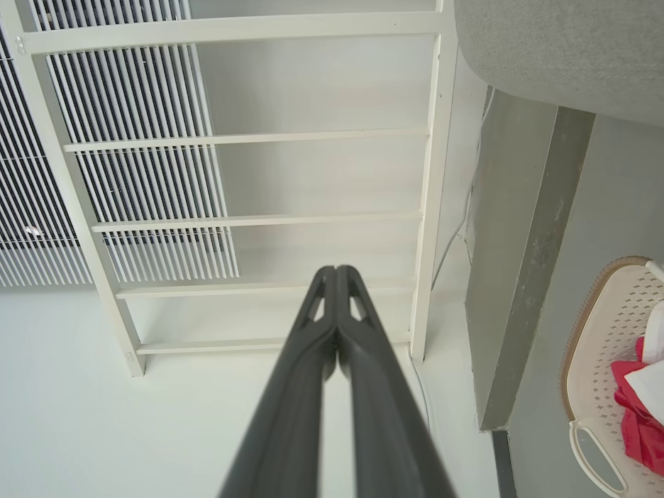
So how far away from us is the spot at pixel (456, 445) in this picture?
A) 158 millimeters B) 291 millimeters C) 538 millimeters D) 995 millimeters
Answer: D
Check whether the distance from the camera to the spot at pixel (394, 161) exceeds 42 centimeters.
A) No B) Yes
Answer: B
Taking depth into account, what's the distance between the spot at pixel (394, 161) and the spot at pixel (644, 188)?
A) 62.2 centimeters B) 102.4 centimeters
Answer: A
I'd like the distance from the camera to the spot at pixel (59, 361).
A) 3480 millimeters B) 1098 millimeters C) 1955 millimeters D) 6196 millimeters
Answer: B
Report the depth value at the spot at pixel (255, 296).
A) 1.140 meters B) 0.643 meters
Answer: A
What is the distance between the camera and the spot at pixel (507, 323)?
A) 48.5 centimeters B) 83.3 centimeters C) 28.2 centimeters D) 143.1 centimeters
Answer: B
